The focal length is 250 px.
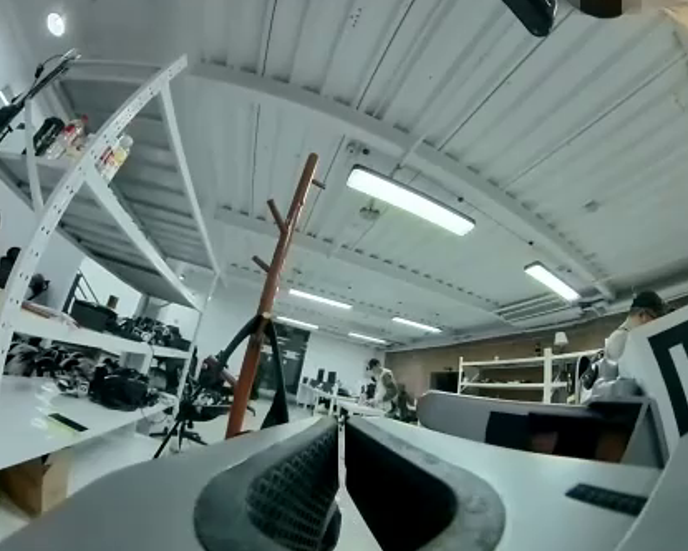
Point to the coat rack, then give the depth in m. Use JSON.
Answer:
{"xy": [269, 291], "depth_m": 0.567}

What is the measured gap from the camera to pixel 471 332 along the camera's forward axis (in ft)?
15.570

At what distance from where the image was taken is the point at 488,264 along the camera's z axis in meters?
3.149

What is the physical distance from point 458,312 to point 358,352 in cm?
219.8

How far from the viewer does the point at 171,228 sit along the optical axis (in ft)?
5.249

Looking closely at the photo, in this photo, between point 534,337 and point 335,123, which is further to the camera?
point 534,337

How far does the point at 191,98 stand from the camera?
166.5 cm

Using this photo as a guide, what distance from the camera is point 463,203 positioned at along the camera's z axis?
228.6 centimetres

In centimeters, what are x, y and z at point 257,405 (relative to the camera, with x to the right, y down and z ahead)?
(-195.6, 292.7, 502.5)

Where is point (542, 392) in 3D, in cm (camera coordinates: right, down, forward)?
(329.2, 185.3, 321.8)

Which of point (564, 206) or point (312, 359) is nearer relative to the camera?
point (564, 206)

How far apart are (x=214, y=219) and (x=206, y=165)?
883 millimetres

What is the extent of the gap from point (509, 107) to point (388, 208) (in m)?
1.462

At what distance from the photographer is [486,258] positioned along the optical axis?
9.913 feet

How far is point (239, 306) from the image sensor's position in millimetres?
5085

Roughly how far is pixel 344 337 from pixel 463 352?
2.473m

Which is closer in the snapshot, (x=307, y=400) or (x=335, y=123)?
(x=335, y=123)

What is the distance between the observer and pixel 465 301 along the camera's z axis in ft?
13.229
